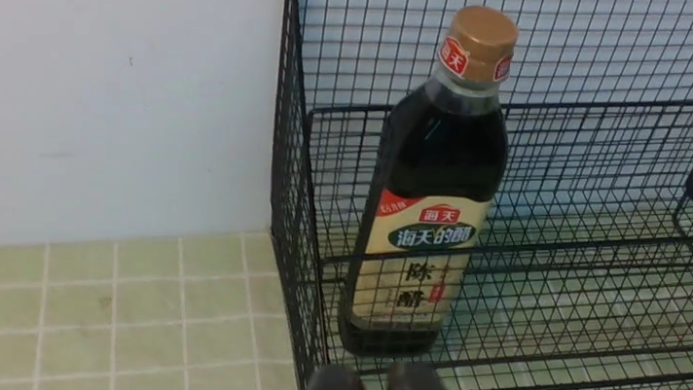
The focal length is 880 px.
Q: Who's closer to the camera, the spot at pixel column 150, row 41 or the spot at pixel column 596, row 295?
A: the spot at pixel column 150, row 41
Q: Looking at this photo, would you say the spot at pixel column 419, row 173 is nearer to the camera than the spot at pixel column 357, row 337?
A: yes
Q: How far away does the spot at pixel column 535, row 7 sit from the point where this was shot? [centimetres]
A: 59.4 cm
Q: Calculate the distance from the spot at pixel column 535, row 7 to the spot at pixel column 531, row 169. [centimetres]
A: 16.1 cm
Q: How far is the spot at pixel column 423, row 1 from where the picture was taken? [centimetres]
A: 57.2 cm
Q: Find the distance between the spot at pixel column 531, row 169 and the camera. [centimetres]
A: 71.3 cm
